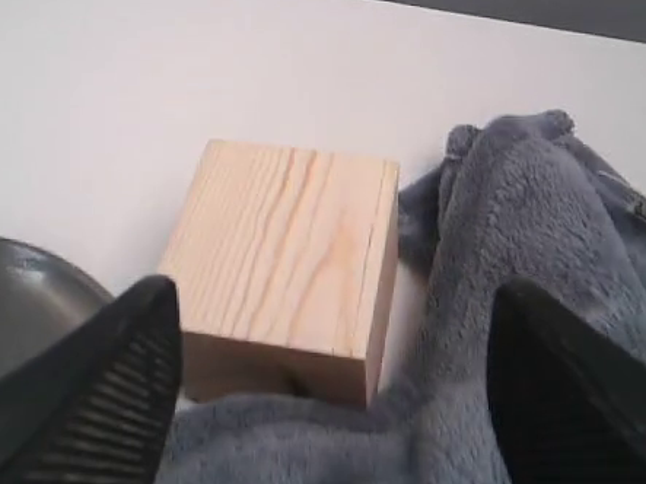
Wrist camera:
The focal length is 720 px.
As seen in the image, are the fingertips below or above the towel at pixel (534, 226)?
The fingertips appear below the towel at pixel (534, 226) in the image.
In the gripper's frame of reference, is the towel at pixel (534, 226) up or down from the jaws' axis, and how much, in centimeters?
Shift 4.7 cm down.
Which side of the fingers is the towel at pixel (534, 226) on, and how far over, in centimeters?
Close to 8.2 cm right.
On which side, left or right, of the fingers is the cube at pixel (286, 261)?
It's left for the cube at pixel (286, 261).
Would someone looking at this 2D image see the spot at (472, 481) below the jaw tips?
Yes.
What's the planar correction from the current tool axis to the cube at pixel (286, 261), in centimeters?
You'd move 1.3 cm left and 4.3 cm down.
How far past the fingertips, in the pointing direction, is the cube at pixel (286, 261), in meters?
0.117 m or so.
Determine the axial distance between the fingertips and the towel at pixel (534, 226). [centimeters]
Roughly 15.4 cm ahead of the tips.
